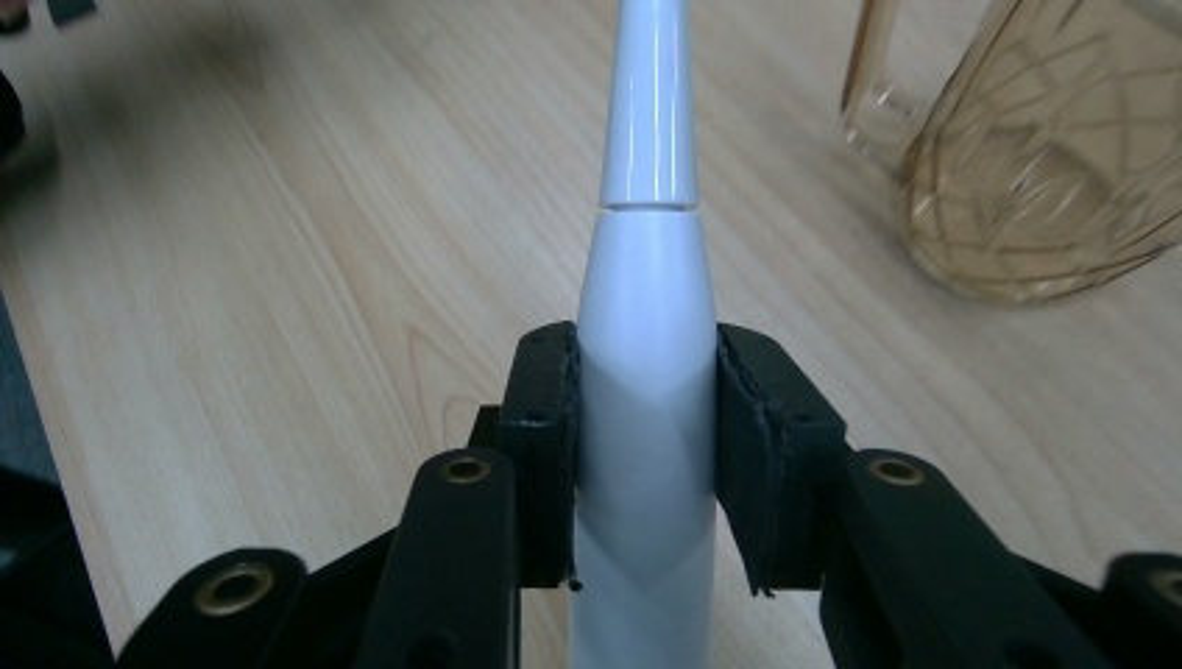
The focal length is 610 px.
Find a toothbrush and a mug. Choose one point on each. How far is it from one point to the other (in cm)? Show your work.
Toothbrush: at (645, 310), depth: about 8.8 cm
Mug: at (1077, 213), depth: about 14.7 cm
Difference across the image: about 11.4 cm
Depth difference = 14.7 - 8.8 = 5.9 cm
Total distance = sqrt(difference across the image^2 + depth difference^2) = sqrt(11.4^2 + 5.9^2) = 12.8 cm
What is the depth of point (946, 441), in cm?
17.6
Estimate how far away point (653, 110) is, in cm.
8.8
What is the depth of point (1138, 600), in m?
0.05
